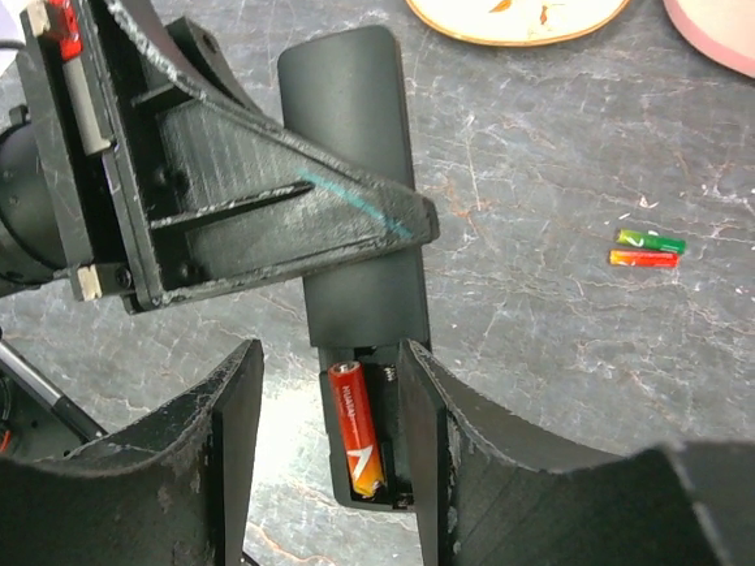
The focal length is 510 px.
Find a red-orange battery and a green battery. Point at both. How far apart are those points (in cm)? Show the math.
Red-orange battery: at (345, 375), depth ≈ 15.4 cm
Green battery: at (648, 241), depth ≈ 35.3 cm
Gap across the image ≈ 22.4 cm
Depth gap = 35.3 − 15.4 = 19.9 cm
Distance = √(gap across the image² + depth gap²) = √(22.4² + 19.9²) = 30.0 cm
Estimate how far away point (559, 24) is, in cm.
39.5
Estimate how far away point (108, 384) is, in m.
0.41
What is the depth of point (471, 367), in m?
0.36
